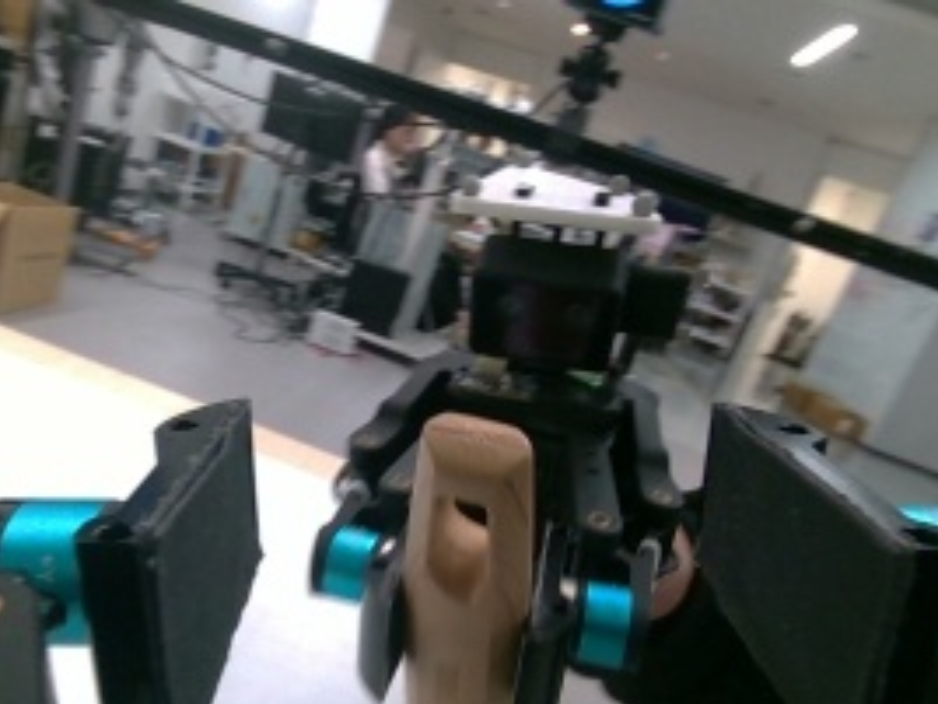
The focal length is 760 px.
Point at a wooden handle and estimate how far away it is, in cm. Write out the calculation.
Position in the image: (470, 579)
Endpoints: (411, 607), (526, 612)
Size in the image = √((526 - 411)² + (612 - 607)²) = 115 px
Real size ≈ 2.0 cm
Distance = focal length · real size / size in the image = 760 · 2.0 / 115 = 13.2 cm
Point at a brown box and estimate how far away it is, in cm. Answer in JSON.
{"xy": [5, 236], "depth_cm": 231.7}
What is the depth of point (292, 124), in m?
3.632
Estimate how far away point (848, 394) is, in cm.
441.5
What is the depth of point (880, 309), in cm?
436.0
